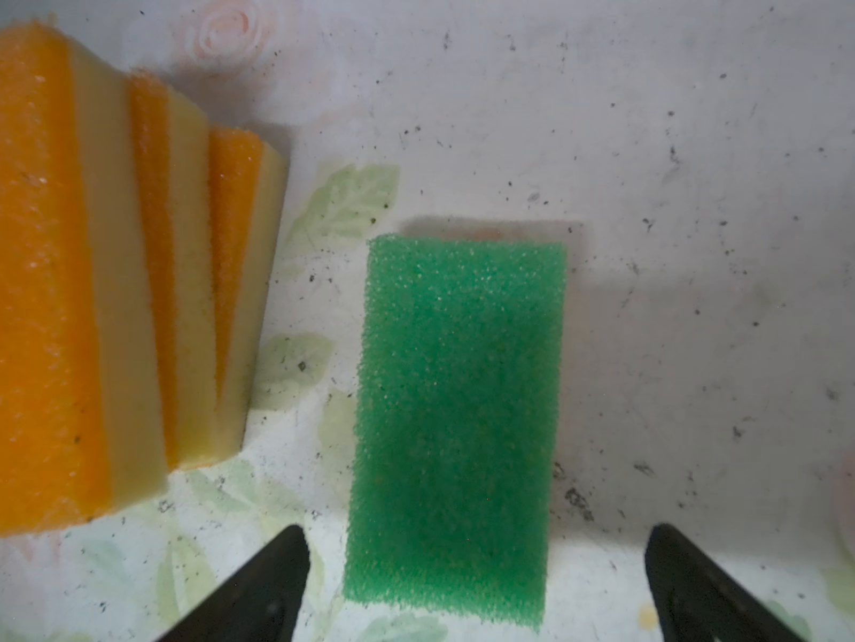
Starting at the green-topped sponge at (457,413) and applying the offset to the orange-topped sponge at (68,422) twice, on which side of the orange-topped sponge at (68,422) do you land, left or right? Answer: Left.
After mirroring the image left-to-right, would the green-topped sponge at (457,413) sit to the right or left of the orange-topped sponge at (68,422)? Answer: Left.
